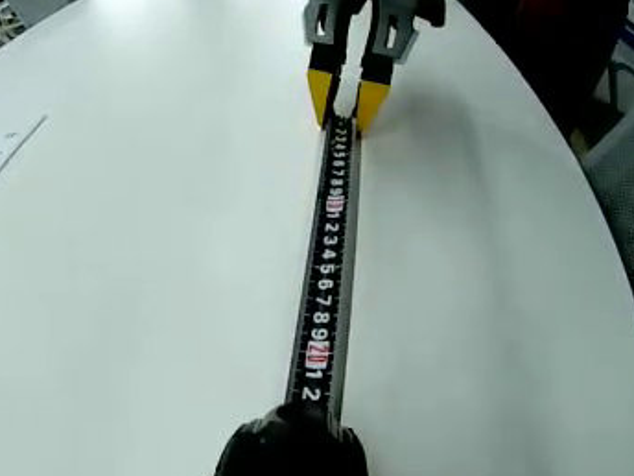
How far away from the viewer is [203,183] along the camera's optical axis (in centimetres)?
27.1

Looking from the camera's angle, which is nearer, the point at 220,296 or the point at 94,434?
the point at 94,434

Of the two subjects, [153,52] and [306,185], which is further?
[153,52]

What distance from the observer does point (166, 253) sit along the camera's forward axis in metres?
0.23

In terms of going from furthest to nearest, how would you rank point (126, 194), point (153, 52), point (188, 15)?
point (188, 15), point (153, 52), point (126, 194)

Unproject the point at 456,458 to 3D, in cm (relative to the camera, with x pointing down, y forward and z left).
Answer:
(9.8, 14.9, -6.5)

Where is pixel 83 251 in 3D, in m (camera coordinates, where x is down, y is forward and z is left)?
(0.004, 0.237, 0.161)

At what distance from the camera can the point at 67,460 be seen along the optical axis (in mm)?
147

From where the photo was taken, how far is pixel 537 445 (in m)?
0.15

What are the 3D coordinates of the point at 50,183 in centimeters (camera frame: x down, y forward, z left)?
(-5.9, 29.4, 23.9)

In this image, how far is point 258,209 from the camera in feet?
0.82

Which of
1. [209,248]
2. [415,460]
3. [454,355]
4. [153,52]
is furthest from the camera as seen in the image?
[153,52]

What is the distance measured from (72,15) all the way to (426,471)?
1.29 metres

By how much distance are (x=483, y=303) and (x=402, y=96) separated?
0.724ft

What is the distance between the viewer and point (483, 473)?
0.470 ft

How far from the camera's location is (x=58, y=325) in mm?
200

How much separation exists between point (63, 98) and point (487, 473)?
577mm

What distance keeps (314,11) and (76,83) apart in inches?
14.68

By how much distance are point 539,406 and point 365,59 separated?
0.841 ft

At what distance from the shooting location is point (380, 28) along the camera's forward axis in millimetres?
256

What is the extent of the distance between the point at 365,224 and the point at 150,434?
0.561ft

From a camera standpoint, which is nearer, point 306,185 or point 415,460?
point 415,460

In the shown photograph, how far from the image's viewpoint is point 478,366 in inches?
7.02
